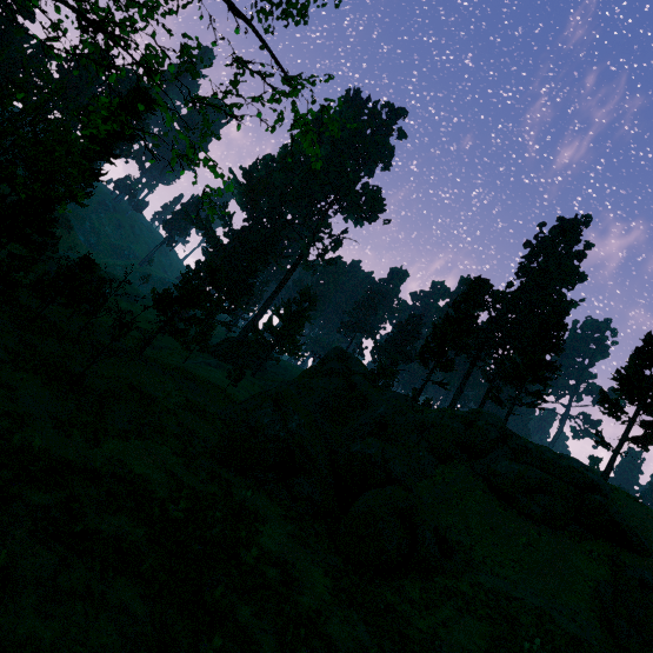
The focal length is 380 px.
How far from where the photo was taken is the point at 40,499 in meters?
8.11

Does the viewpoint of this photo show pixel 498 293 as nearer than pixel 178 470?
No

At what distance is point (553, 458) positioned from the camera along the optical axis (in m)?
25.7

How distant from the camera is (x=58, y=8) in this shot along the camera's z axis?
7.65 meters

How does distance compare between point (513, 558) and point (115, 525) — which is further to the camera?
point (513, 558)

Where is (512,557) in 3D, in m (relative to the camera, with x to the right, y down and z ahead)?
(9.76, 12.13, 20.93)

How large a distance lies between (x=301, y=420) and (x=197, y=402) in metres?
12.4

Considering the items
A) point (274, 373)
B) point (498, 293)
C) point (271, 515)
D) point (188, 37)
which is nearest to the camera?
point (188, 37)

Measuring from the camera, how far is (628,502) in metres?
24.6

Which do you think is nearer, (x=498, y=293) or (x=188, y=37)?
(x=188, y=37)

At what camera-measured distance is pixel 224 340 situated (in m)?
64.3

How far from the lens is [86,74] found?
2797 inches

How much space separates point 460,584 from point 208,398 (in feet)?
79.9

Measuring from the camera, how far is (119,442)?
14937 mm

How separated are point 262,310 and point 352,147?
127ft

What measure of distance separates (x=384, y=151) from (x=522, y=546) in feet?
220

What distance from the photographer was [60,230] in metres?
75.5

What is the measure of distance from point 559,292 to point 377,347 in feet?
98.7

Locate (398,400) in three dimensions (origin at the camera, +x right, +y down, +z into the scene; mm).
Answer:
(6709, 6946, 36320)

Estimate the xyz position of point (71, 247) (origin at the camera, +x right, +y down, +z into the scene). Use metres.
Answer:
(-51.79, -16.01, 73.37)

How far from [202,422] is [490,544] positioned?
18.5m

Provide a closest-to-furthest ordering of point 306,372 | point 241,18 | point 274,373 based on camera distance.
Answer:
point 241,18 < point 306,372 < point 274,373

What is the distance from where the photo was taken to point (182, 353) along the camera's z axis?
182 feet
